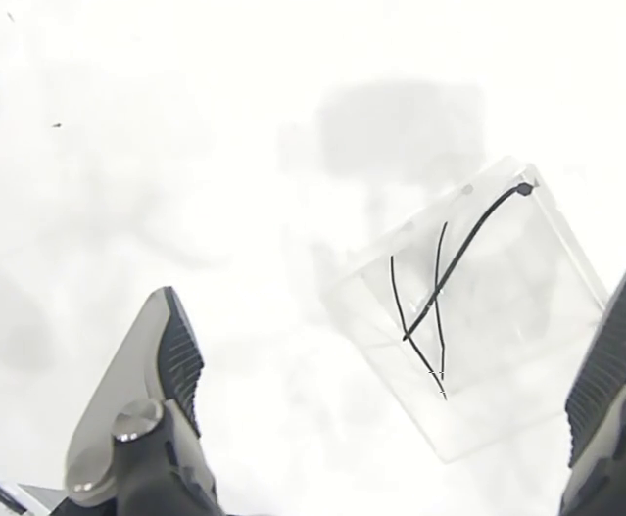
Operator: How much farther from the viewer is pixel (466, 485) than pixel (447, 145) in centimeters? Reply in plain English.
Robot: Something like 5.3 cm.
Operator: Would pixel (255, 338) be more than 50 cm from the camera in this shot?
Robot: nope
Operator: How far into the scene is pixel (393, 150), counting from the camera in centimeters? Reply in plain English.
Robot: It's roughly 18.8 cm from the lens.
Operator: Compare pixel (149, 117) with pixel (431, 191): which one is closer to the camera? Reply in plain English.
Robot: That's pixel (431, 191).
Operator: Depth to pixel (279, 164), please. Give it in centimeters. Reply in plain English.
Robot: Around 20.7 cm.
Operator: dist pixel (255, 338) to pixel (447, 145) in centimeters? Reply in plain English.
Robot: approx 14.0 cm
